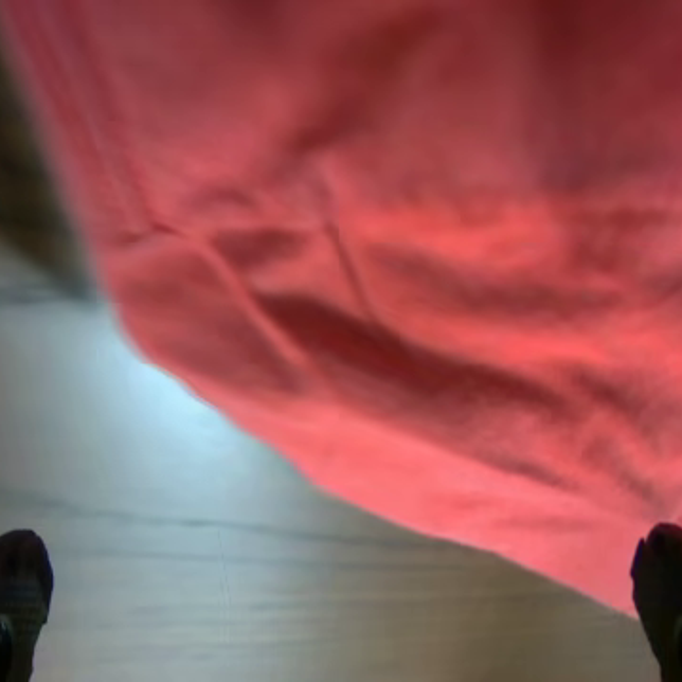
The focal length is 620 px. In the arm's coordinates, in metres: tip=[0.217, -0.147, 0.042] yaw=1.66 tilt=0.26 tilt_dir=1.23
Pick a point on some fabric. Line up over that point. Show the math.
Fabric: at (514, 239)
Spot straight below the gripper: (291, 393)
Offset right in the image ≈ 0.051 m
Offset up in the image ≈ 0.028 m
Image right, in the arm's axes = (cos(yaw), sin(yaw)) = (cos(1.66), sin(1.66)) = (-0.089, 0.996)
Image up, in the arm's axes = (-sin(yaw), cos(yaw)) = (-0.996, -0.089)
Move = offset right × image right + offset up × image up = 0.051 × (-0.089, 0.996) + 0.028 × (-0.996, -0.089) = (-0.032, 0.048) m
Goal = tip + move = (0.217, -0.147) + (-0.032, 0.048) = (0.185, -0.099) m
Length of the move = √((-0.032)² + 0.048²) = 0.058 m
Lined up already (within 0.02 m)? 0.058 ≥ 0.02, so no
